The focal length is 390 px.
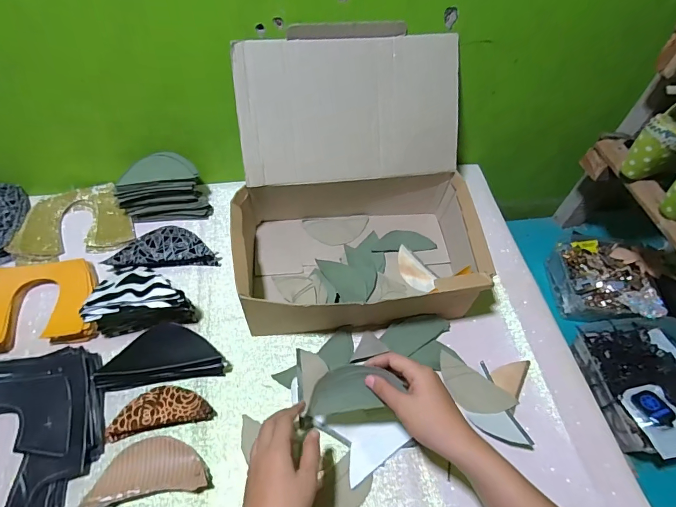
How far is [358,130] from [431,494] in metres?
0.476

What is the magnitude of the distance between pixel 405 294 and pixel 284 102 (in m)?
0.325

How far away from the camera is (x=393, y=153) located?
59.0 cm

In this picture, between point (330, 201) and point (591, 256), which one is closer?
point (330, 201)

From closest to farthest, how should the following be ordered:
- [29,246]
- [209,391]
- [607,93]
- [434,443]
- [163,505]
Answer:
[434,443] → [163,505] → [209,391] → [29,246] → [607,93]

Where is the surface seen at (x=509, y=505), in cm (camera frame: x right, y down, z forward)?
(14.3, 21.1, 32.9)

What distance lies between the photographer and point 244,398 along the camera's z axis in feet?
1.645

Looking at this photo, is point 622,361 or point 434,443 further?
point 622,361

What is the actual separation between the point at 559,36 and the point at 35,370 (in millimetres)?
877

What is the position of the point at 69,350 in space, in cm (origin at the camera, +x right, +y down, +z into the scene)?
(-33.6, 12.1, 49.0)

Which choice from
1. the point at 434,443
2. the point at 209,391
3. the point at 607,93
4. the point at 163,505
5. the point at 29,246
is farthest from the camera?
the point at 607,93

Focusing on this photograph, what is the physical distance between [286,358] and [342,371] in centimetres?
12.9

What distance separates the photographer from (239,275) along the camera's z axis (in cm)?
48.4

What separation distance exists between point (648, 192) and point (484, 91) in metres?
0.286

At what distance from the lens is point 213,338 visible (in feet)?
1.774

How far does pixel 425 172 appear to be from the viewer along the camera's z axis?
23.85 inches

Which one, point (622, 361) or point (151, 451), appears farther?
point (622, 361)

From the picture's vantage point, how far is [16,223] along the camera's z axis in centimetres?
60.0

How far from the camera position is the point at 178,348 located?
497 mm

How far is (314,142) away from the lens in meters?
0.566

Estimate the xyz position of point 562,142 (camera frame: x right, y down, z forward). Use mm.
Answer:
(439, -218, 767)

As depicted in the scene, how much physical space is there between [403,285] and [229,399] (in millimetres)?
292

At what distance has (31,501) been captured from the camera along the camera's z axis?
41.7 cm
